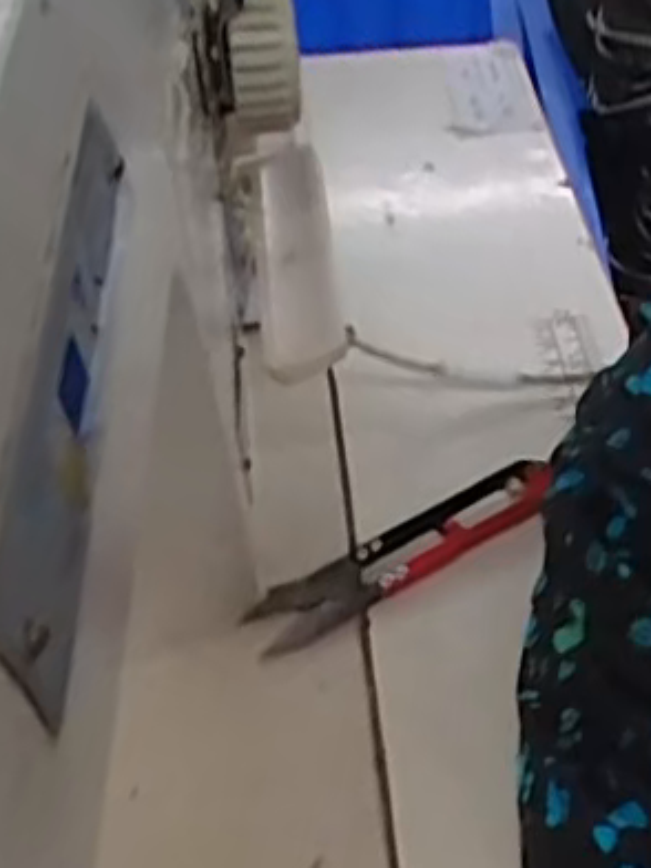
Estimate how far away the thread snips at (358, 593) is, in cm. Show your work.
Edges: (244, 621), (548, 464)
Real span ≈ 10.6 cm
Apparent span = √((548 − 244)² + (621 − 464)²) = 342 px
Focal length ≈ 1240 px
Distance from the camera = focal length × real span ÷ apparent span = 1240 × 10.6 ÷ 342 = 38.4 cm
